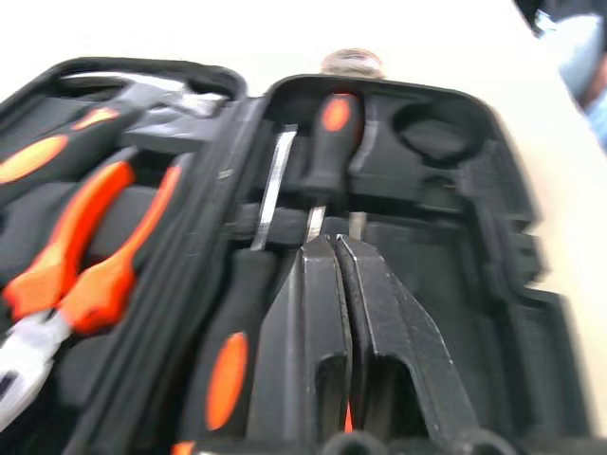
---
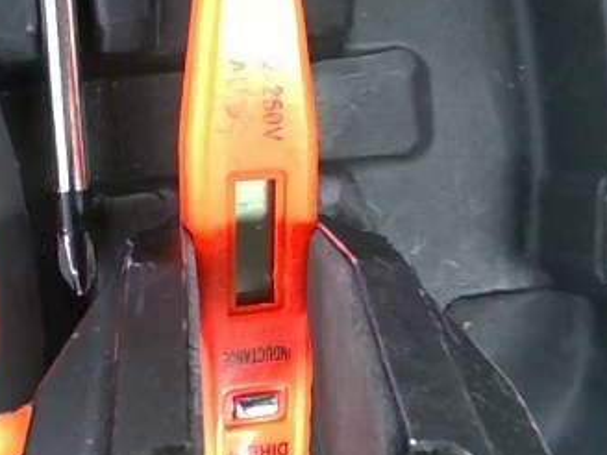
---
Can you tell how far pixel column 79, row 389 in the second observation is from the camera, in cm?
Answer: 6.3 centimetres
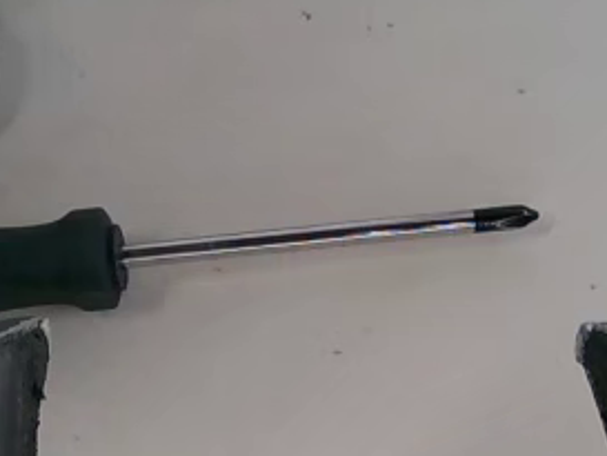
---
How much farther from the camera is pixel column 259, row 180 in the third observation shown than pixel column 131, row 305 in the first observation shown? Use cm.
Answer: 8.7 centimetres
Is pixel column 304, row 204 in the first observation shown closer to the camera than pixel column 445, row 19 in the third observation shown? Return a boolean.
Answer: true
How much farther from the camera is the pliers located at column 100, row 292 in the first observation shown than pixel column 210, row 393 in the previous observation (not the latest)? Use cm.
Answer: 4.4 centimetres
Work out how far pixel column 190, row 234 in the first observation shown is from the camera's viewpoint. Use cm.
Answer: 15.4 centimetres
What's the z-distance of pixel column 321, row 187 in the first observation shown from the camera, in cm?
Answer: 17.8 centimetres
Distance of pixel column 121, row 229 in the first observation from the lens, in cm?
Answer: 16.8 centimetres
